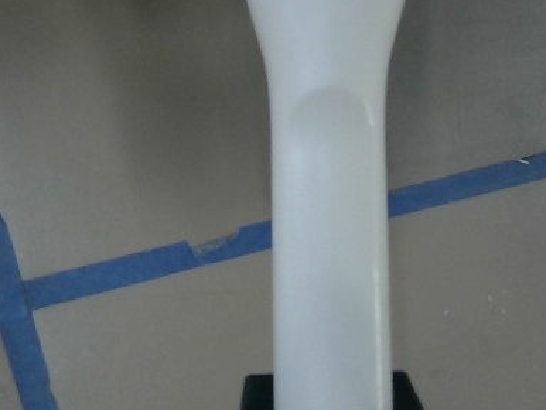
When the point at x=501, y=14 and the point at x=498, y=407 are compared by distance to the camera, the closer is the point at x=501, y=14.
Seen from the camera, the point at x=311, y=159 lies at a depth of 13.2 cm.
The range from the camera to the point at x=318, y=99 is 13.2 cm.
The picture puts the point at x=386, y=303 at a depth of 13.5 cm.
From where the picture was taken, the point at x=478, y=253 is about 24.0 cm away.
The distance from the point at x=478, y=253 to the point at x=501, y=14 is 8.5 cm.
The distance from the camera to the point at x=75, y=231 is 19.4 cm.
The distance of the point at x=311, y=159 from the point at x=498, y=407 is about 18.1 cm.
